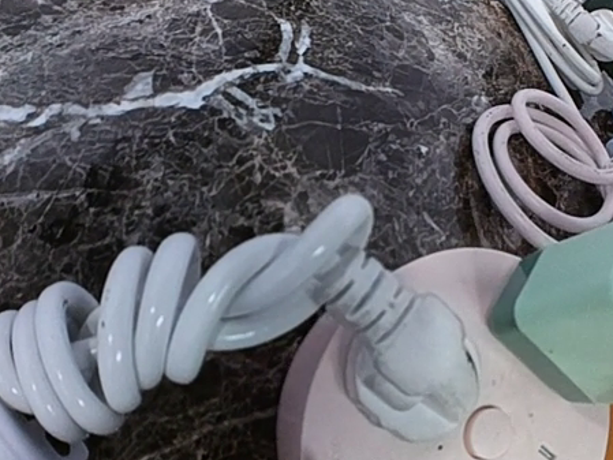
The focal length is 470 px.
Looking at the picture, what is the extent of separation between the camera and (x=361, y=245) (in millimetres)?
88

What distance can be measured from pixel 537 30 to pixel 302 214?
21.1 centimetres

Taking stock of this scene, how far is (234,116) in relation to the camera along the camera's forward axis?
0.490 feet

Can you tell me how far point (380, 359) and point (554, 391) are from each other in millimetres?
56

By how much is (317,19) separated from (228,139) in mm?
75

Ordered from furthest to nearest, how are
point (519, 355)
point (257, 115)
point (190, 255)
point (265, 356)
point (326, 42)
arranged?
1. point (326, 42)
2. point (257, 115)
3. point (265, 356)
4. point (519, 355)
5. point (190, 255)

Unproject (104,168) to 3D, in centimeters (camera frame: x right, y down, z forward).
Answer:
(-5.8, -1.8, 12.5)

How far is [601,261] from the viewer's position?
8.0cm

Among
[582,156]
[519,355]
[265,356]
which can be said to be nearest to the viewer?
[519,355]

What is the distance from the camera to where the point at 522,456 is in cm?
10.6

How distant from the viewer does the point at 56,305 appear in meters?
0.082

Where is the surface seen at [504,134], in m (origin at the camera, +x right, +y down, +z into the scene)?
(0.089, -0.043, 0.195)

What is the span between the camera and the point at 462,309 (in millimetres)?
112

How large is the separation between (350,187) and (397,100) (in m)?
0.052

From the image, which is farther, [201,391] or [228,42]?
[228,42]

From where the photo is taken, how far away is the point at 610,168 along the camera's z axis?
0.196 metres

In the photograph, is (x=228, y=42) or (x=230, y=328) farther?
(x=228, y=42)

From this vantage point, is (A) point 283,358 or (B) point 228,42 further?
(B) point 228,42

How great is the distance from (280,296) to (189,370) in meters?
0.022

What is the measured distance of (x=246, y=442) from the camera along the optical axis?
117 mm

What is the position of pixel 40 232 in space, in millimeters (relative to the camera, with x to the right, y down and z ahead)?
(-71, 0, 112)

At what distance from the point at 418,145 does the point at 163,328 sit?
0.437 ft

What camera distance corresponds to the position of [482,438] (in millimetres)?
104
